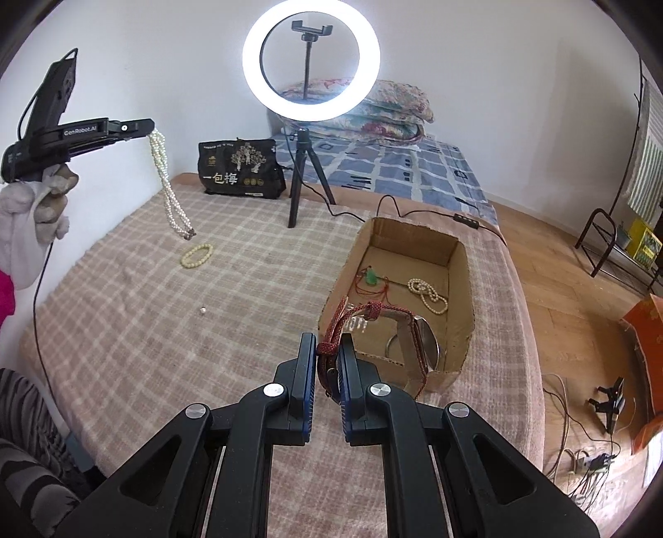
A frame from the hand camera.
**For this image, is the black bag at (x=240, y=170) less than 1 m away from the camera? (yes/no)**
yes

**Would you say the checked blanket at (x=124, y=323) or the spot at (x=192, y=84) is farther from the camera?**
spot at (x=192, y=84)

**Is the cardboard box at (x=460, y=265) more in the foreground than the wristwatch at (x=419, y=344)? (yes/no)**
no

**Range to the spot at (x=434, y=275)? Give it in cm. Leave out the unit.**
40.7

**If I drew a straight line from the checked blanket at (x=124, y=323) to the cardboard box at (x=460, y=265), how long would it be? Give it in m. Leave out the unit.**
0.552

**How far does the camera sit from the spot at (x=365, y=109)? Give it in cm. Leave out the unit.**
97.1

